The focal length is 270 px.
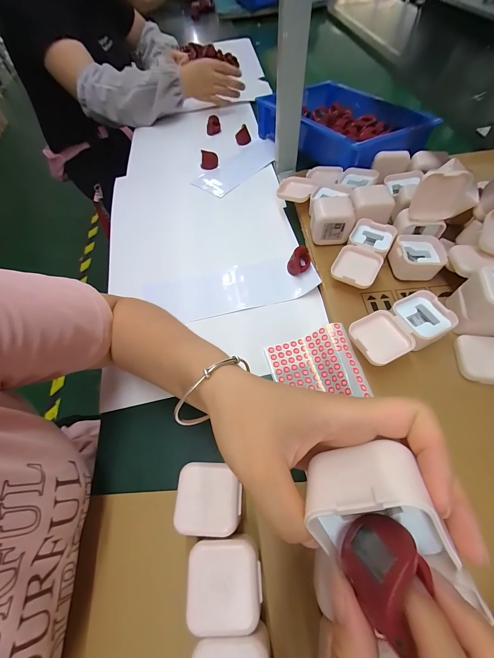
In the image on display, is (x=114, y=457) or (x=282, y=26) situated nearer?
(x=114, y=457)

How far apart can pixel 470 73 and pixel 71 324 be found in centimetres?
203.9

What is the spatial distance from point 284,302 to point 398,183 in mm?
289

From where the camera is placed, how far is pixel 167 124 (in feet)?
2.388

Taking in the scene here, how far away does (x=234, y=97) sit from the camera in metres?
0.717

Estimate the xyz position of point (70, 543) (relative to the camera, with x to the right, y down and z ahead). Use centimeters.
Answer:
(-13.8, 16.7, 21.2)

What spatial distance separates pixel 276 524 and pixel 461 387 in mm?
280

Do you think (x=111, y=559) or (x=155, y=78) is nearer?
(x=111, y=559)

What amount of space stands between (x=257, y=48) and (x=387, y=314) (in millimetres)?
1407

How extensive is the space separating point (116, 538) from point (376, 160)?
2.028 ft

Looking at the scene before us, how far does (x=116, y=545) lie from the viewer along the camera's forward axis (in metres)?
0.264

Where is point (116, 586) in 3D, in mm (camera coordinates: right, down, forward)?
(-120, 237, 250)

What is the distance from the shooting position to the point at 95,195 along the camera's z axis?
3.229 feet

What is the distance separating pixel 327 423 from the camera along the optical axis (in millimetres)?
132

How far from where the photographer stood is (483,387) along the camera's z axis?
0.291m

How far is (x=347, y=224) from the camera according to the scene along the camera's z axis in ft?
1.257

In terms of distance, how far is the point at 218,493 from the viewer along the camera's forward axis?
9.22 inches

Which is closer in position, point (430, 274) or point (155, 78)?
point (430, 274)

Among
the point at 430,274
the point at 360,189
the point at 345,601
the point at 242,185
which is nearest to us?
the point at 345,601

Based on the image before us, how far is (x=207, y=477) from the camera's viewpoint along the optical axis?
242 millimetres

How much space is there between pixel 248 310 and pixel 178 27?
2083mm

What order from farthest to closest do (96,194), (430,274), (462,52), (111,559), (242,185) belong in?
(462,52) > (96,194) > (242,185) > (430,274) > (111,559)

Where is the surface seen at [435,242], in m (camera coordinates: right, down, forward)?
(0.253, -0.116, 0.365)
